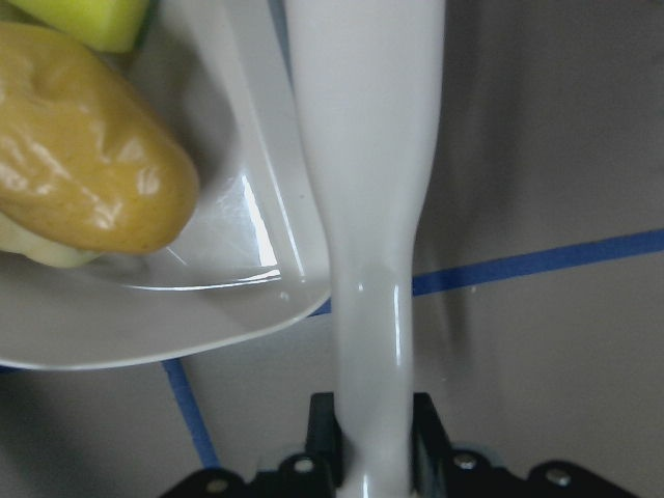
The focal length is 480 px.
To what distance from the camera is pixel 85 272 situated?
0.687 ft

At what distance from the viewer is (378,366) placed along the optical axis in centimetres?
12.9

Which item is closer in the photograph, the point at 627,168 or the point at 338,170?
the point at 338,170

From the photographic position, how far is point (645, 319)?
210 millimetres

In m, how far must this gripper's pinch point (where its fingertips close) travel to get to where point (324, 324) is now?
0.07

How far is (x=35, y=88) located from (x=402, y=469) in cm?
14.7

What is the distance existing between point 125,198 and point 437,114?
0.09 metres

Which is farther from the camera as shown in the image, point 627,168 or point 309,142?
point 627,168

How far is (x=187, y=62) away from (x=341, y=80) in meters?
0.09

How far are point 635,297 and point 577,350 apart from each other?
3.4cm

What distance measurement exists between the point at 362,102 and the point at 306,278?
9.9cm

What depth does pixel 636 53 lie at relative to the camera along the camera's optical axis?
174 millimetres

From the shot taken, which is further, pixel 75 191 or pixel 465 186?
pixel 465 186

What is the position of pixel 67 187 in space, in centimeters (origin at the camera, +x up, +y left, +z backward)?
(1.8, 7.7, -13.9)

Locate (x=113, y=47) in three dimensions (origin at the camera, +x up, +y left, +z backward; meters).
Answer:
(0.071, 0.077, -0.168)

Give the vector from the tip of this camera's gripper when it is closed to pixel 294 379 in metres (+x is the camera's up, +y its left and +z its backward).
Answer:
(-0.005, 0.031, -0.074)

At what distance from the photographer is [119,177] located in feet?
0.46

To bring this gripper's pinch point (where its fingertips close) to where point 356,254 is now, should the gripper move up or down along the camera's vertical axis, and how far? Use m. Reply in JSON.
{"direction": "up", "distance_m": 0.057}

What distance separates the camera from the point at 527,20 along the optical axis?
17.3cm

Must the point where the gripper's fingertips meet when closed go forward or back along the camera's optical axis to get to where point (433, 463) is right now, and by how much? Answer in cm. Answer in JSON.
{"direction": "back", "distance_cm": 4.0}

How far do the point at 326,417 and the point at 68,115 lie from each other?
0.11m

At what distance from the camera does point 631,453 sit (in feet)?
0.77

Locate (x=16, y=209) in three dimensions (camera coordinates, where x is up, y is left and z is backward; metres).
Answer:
(0.013, 0.095, -0.144)

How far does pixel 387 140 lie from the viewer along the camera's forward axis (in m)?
0.12

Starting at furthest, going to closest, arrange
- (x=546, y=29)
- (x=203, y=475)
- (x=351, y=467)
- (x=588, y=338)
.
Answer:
1. (x=588, y=338)
2. (x=546, y=29)
3. (x=351, y=467)
4. (x=203, y=475)

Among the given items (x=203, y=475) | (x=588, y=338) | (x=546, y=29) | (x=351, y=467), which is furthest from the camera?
(x=588, y=338)

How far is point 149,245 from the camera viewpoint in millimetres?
152
